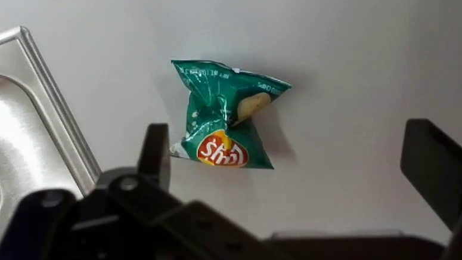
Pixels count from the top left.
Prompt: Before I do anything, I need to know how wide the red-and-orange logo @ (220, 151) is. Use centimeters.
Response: 4.7cm

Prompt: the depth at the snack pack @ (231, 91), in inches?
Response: 17.4in

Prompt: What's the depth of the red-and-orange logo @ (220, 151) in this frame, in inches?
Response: 18.4in

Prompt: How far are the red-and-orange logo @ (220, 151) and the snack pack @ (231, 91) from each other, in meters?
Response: 0.070m

